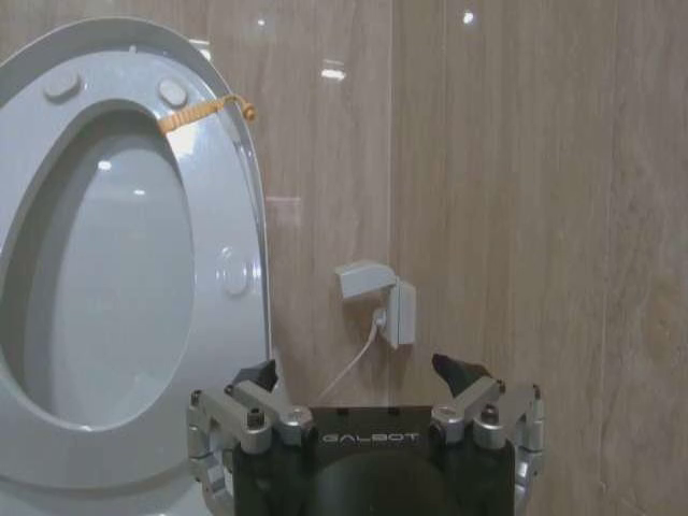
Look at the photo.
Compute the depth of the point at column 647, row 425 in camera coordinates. Close to 279 millimeters.
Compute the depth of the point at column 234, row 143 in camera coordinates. Close to 466 millimeters.
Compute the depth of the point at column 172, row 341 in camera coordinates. Close to 457 millimeters.
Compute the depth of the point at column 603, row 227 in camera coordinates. Close to 320 millimeters.
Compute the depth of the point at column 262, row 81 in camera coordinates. Close to 765 millimeters.
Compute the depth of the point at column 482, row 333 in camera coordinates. Close to 497 millimeters.
